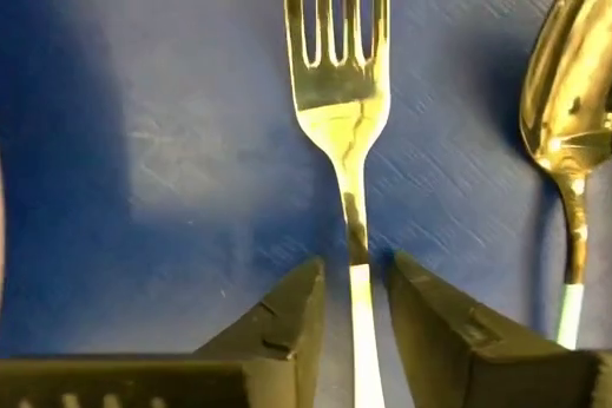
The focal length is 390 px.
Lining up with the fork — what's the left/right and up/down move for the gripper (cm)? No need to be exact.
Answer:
left by 1 centimeter; up by 5 centimeters
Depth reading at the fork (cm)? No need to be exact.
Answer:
10 centimeters
